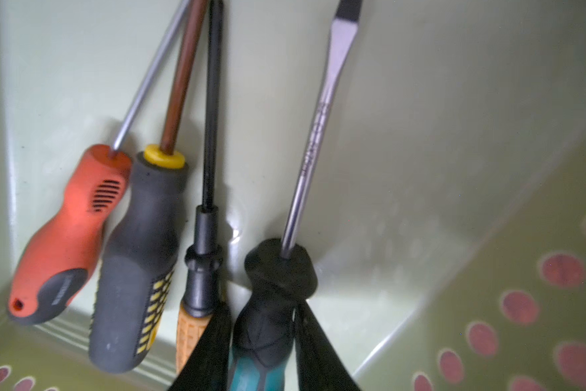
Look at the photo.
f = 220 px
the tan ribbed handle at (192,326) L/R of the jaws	left
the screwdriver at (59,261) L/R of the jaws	left
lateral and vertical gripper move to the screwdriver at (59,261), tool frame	85 mm to the left, then 23 mm up
